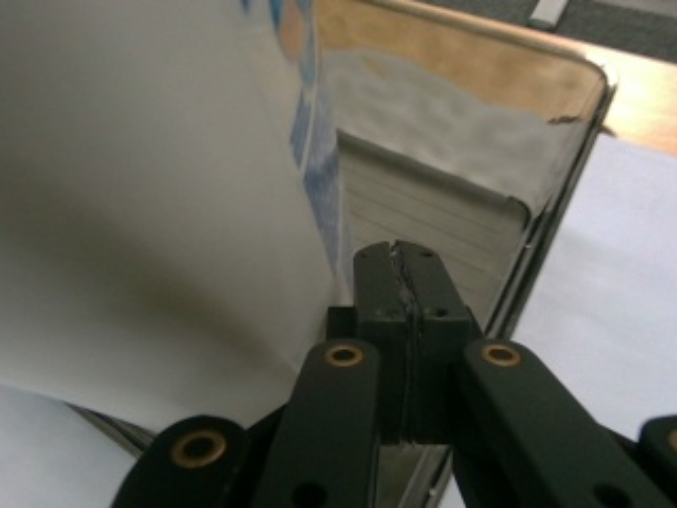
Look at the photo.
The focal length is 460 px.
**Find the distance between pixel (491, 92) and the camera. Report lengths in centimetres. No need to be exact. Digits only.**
16

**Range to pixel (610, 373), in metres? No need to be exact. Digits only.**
0.16

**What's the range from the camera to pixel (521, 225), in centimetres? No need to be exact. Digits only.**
19

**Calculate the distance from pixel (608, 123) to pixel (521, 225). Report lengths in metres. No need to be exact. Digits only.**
0.10

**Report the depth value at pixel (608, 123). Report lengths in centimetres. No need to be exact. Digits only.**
24

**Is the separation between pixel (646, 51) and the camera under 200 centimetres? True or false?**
true

